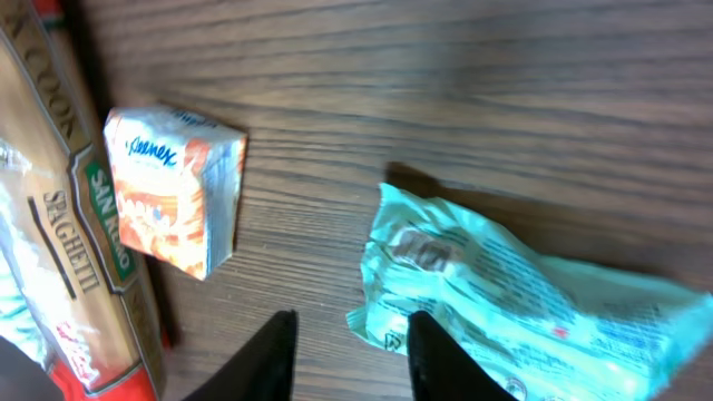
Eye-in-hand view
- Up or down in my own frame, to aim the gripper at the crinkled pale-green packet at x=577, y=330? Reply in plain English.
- To aim directly at the crinkled pale-green packet at x=577, y=330, the end effector must shift, in its own frame, down.
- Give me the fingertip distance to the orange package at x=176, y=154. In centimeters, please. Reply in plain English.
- Distance from the fingertips to the orange package at x=176, y=154: 10.1cm.
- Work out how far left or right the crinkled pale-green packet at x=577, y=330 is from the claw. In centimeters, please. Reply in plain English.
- The left/right displacement of the crinkled pale-green packet relative to the tool tip is 8.0cm to the right.
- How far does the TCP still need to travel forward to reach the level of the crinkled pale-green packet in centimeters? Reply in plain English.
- The crinkled pale-green packet lies ahead of the gripper tips, along the gripper axis, by 2.6cm.
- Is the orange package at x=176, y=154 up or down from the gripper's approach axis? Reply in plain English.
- To aim directly at the orange package at x=176, y=154, the end effector must shift, in its own frame, up.
